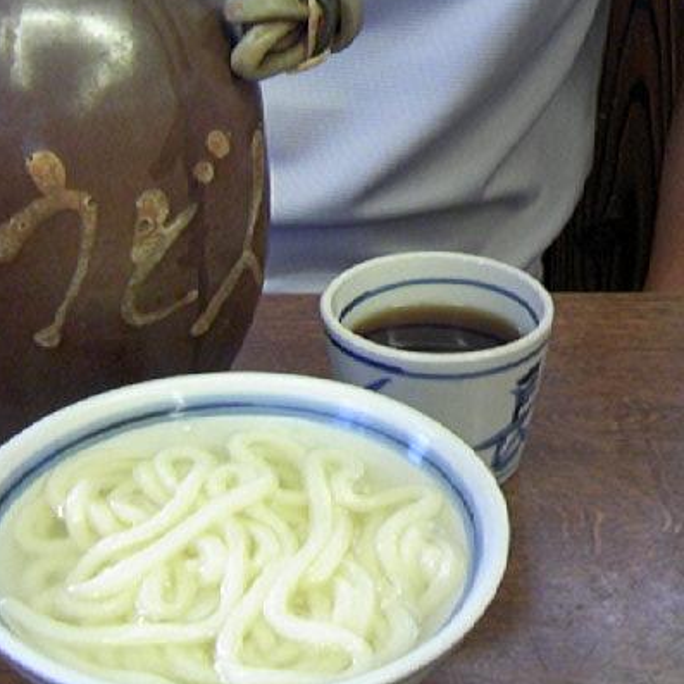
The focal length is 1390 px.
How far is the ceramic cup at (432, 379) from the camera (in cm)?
73.5
